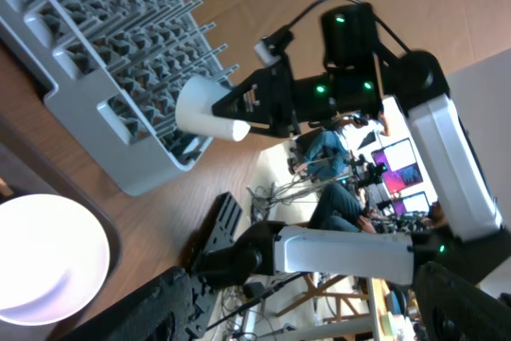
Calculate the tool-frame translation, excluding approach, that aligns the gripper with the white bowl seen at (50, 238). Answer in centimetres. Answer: To line the gripper up with the white bowl seen at (50, 238) in its own frame, it should move 27 cm left and 13 cm down.
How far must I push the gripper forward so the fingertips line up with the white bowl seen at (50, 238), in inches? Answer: Estimated 7 in.
